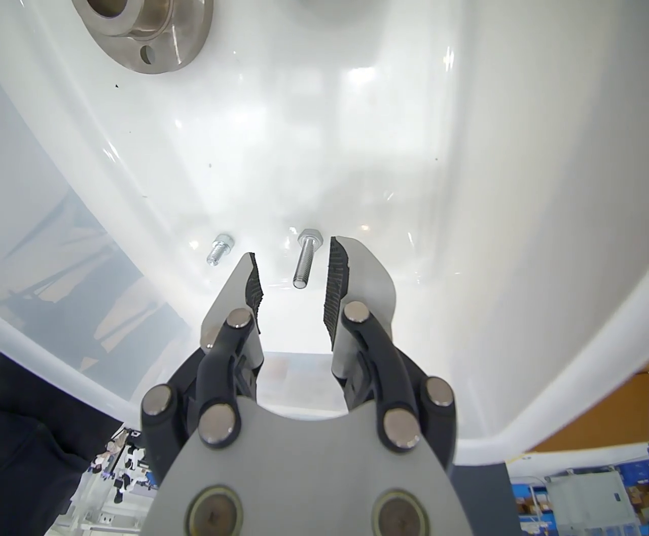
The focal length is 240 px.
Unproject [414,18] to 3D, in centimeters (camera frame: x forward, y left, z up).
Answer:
(8.1, -3.7, 8.6)

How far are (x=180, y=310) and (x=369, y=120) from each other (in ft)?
0.71

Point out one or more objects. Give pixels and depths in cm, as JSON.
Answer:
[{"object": "short silver bolt", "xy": [219, 249], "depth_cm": 15.7}, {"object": "long silver hex bolt", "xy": [304, 259], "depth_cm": 13.9}]

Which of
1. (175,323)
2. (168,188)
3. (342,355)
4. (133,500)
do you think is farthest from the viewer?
(133,500)

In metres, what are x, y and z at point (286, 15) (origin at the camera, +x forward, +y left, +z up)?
(0.086, 0.010, 0.090)

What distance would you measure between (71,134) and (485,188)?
22.0cm

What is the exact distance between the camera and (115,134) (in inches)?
4.85

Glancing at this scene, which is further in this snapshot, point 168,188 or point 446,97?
point 168,188

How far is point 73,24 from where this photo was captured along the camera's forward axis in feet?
0.30

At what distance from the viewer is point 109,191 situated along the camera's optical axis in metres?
0.15

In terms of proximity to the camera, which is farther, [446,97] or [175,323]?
[175,323]

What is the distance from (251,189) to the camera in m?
0.14

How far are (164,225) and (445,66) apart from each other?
17.5cm

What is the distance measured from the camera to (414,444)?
52mm

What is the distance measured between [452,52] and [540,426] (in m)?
0.13

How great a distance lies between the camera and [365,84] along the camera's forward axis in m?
0.10

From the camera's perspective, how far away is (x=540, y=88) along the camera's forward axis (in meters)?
0.09

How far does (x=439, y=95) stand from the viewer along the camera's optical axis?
0.10 metres
